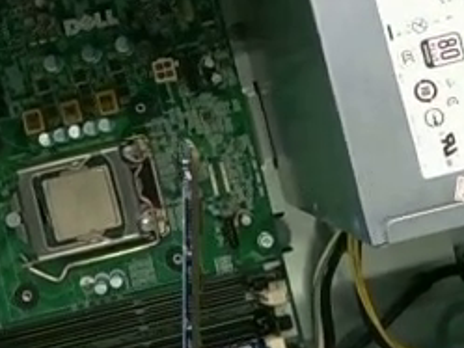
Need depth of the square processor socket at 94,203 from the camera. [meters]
Looks like 0.352 meters.

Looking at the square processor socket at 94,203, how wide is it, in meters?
I'd put it at 0.067 meters.

